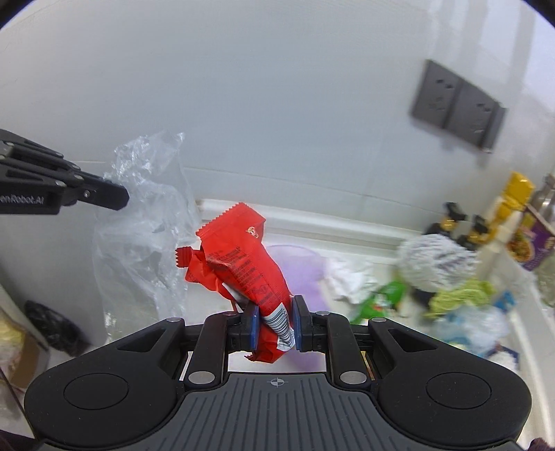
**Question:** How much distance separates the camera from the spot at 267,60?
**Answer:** About 262 mm.

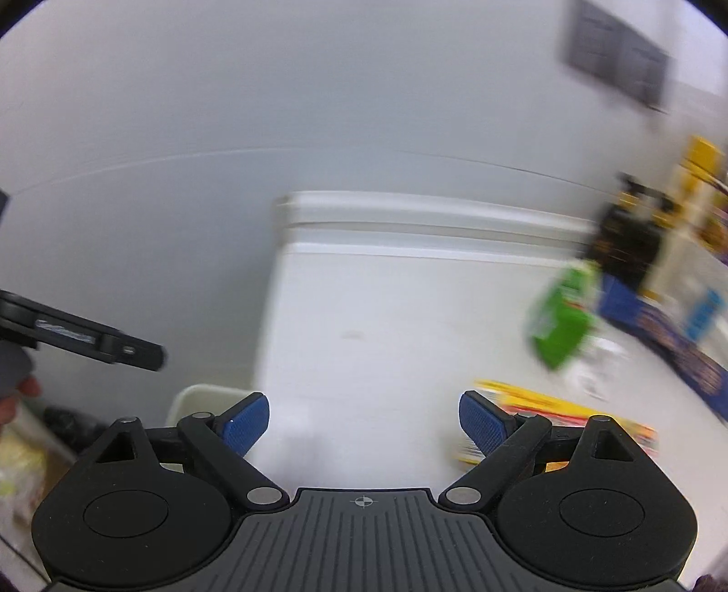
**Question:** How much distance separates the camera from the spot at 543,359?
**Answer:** About 275 mm.

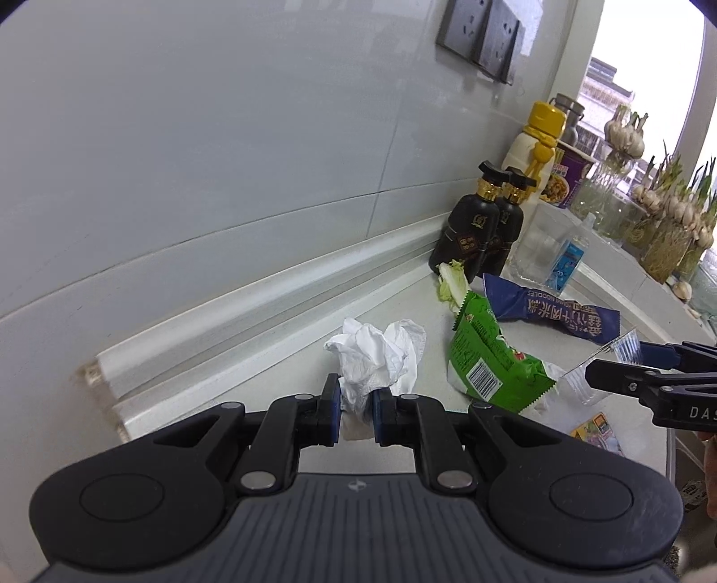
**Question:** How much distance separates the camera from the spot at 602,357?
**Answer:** About 171 mm.

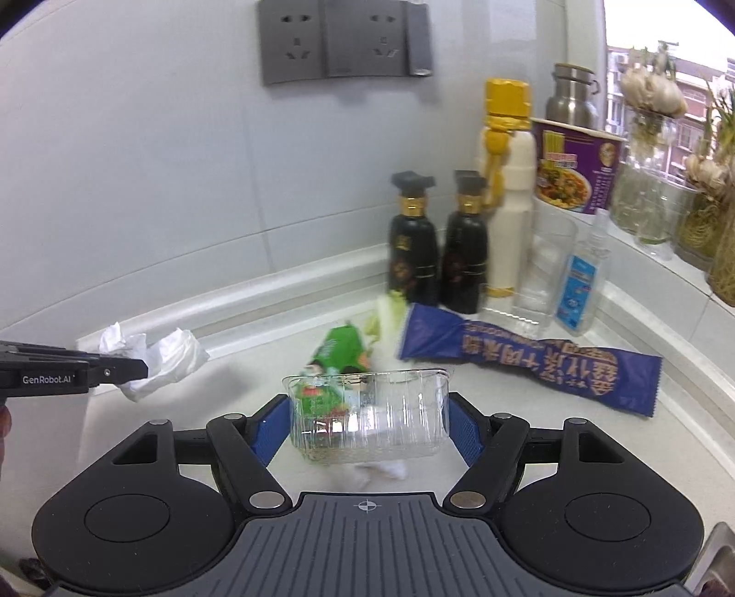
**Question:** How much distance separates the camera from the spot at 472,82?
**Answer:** About 315 mm.

